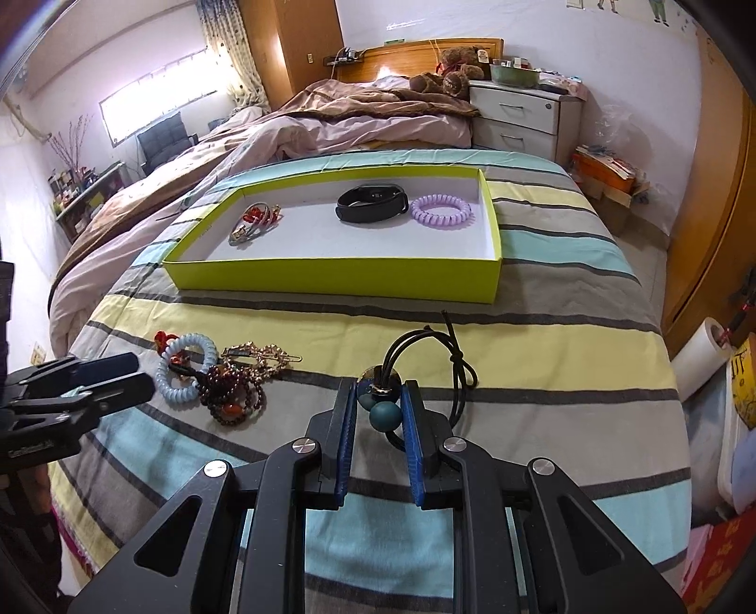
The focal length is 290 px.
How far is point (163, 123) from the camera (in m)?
1.583
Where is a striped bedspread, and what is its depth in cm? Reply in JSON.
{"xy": [568, 354], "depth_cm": 13.8}
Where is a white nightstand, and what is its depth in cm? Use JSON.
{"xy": [536, 122], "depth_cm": 78.2}
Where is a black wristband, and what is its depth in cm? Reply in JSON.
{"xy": [363, 212], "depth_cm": 24.0}
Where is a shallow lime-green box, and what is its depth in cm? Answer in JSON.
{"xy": [373, 267], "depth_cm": 16.6}
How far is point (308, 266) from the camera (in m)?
0.176
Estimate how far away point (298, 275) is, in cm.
18.4
